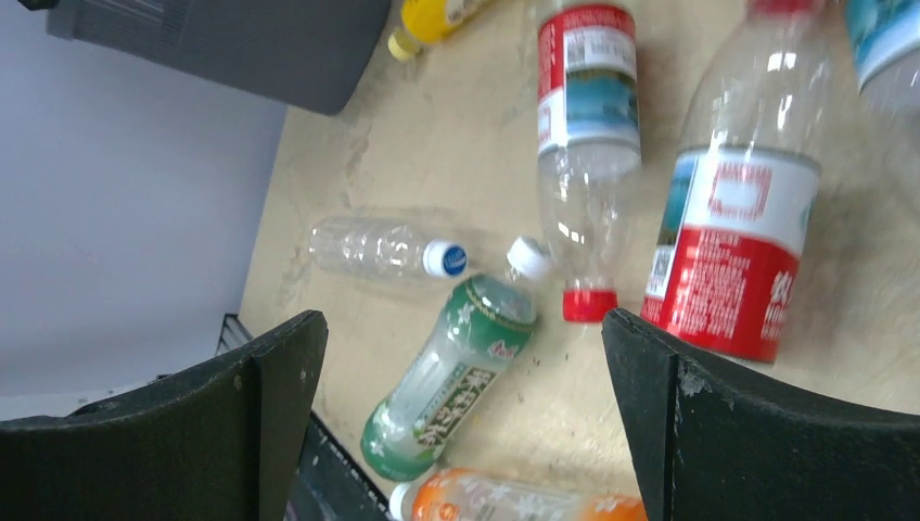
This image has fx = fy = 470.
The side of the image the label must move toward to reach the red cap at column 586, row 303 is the left.
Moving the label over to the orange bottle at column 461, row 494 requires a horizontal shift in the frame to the left.
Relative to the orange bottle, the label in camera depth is closer.
